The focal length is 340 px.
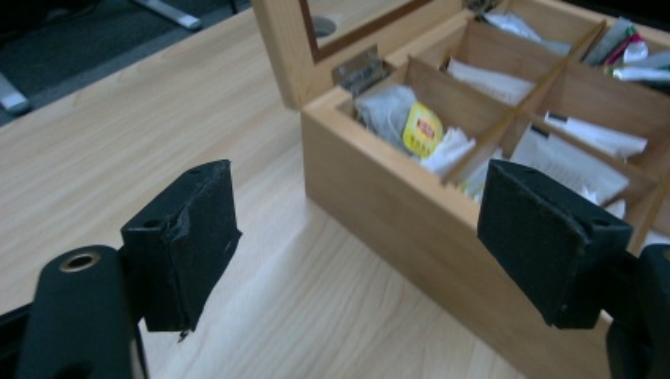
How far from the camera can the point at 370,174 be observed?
0.545 feet

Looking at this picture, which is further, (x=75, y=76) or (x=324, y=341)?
(x=75, y=76)

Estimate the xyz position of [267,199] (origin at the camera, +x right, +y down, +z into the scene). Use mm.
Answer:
(-45, 7, 231)

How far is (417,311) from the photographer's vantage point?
0.187 meters

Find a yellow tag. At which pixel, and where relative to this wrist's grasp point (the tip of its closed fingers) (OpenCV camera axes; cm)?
(422, 130), offset (4.1, -3.6, 8.6)

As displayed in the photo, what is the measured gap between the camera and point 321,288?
0.194 metres

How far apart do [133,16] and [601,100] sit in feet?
6.734

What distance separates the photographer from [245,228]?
217 mm

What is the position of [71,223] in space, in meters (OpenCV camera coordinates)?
(-0.167, 0.021, 0.215)

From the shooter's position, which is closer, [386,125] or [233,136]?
[386,125]

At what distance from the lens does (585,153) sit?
163mm

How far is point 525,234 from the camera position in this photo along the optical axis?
81mm

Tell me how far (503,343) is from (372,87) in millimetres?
149

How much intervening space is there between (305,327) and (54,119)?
267mm

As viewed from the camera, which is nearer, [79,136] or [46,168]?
[46,168]

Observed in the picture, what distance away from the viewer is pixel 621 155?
18.2 cm

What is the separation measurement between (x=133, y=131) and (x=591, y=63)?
13.87 inches

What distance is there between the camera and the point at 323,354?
172 mm
